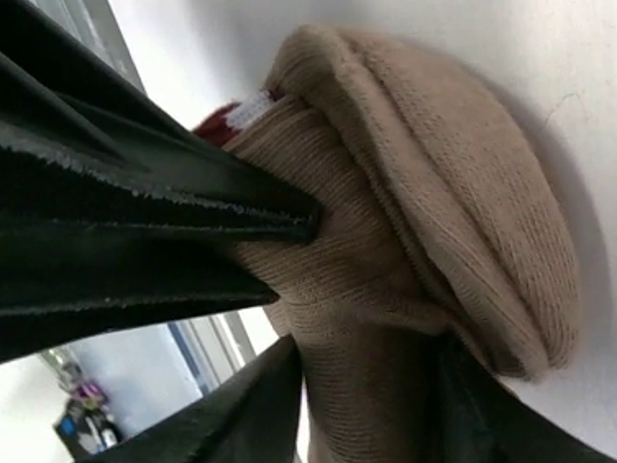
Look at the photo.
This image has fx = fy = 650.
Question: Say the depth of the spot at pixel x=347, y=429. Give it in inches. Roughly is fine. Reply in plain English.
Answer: The distance between the lens and the spot at pixel x=347, y=429 is 5 inches.

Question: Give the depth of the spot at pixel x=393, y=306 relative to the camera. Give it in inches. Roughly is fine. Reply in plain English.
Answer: Looking through the camera, the spot at pixel x=393, y=306 is about 5 inches away.

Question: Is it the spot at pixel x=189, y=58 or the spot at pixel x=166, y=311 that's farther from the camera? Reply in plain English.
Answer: Between the spot at pixel x=189, y=58 and the spot at pixel x=166, y=311, the object deeper in the scene is the spot at pixel x=189, y=58.

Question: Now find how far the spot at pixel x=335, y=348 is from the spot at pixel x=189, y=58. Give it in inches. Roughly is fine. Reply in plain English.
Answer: The Euclidean distance from the spot at pixel x=189, y=58 to the spot at pixel x=335, y=348 measures 4 inches.

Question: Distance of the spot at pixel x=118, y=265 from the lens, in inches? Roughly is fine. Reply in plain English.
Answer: The spot at pixel x=118, y=265 is at a depth of 5 inches.

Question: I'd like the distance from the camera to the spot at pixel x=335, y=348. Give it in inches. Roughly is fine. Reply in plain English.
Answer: The camera is separated from the spot at pixel x=335, y=348 by 5 inches.

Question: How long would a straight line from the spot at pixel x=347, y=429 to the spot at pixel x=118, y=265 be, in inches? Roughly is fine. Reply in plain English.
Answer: The 3D distance between the spot at pixel x=347, y=429 and the spot at pixel x=118, y=265 comes to 2 inches.

